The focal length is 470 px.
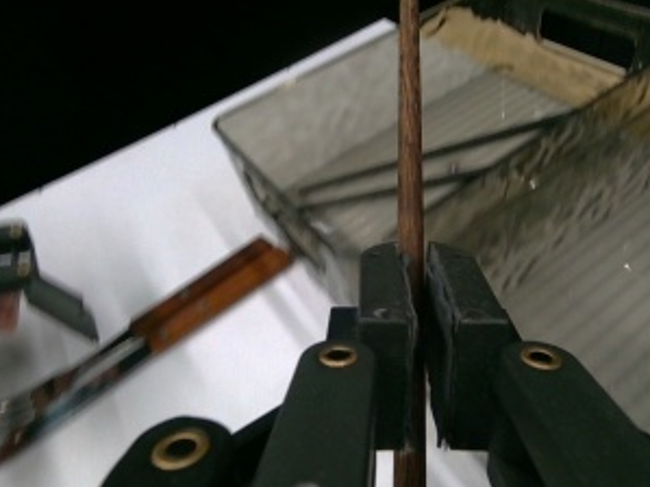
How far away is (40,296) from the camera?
0.242 metres

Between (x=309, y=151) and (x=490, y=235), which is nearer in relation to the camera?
(x=490, y=235)

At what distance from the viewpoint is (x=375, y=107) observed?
0.361 meters

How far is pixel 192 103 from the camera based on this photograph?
715 mm

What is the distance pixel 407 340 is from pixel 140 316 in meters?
0.259

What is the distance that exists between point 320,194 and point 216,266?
0.090 m

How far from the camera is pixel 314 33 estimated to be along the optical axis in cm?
78.9

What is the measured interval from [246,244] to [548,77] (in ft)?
0.888

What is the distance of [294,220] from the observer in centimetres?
24.4

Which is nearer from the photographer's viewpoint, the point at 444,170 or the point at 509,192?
the point at 509,192

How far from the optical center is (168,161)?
1.364 ft

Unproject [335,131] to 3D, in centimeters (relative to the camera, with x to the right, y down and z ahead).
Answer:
(0.9, -8.4, 35.4)

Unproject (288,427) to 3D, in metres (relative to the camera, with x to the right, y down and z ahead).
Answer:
(-0.004, 0.021, 0.055)

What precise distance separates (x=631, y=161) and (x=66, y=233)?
395mm

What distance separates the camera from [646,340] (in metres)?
0.221

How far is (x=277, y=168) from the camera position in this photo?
1.131 feet

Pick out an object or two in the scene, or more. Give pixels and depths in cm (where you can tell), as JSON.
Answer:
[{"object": "stick", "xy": [409, 116]}, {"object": "basket", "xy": [601, 235], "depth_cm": 26.7}]

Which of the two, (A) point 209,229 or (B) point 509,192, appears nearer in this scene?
(B) point 509,192
